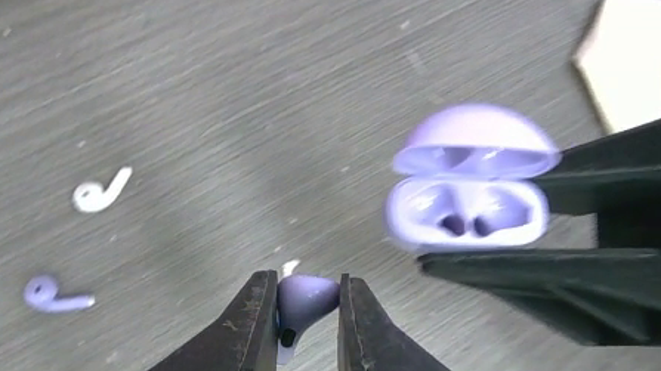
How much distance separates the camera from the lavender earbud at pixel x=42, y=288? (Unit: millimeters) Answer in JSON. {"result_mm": 286}
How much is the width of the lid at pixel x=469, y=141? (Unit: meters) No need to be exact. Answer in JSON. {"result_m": 0.02}
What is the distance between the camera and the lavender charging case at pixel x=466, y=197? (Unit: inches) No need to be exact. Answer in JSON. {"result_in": 7}
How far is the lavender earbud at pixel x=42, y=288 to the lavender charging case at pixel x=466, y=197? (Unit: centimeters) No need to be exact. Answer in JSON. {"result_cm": 22}
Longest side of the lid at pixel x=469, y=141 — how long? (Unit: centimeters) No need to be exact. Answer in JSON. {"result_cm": 4}
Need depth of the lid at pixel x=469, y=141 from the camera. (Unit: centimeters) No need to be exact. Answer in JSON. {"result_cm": 16}
